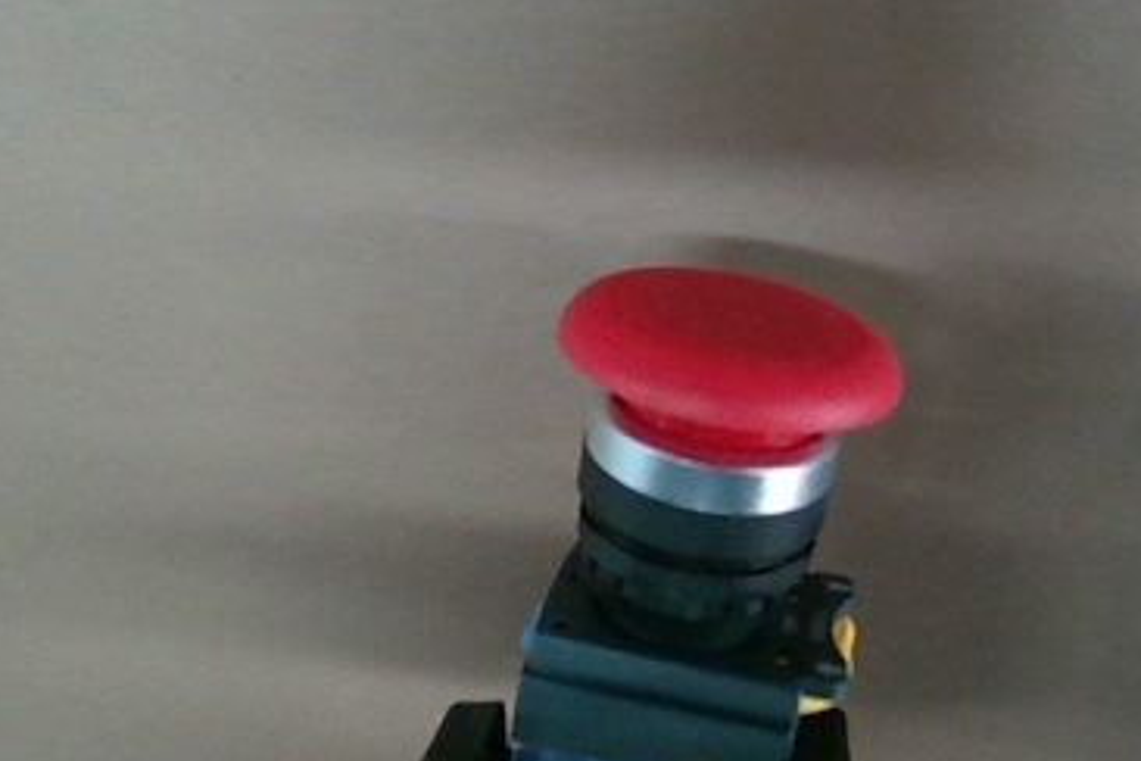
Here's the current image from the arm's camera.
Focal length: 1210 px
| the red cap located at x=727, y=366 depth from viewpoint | 13.1cm |
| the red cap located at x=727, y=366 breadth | 3.9cm |
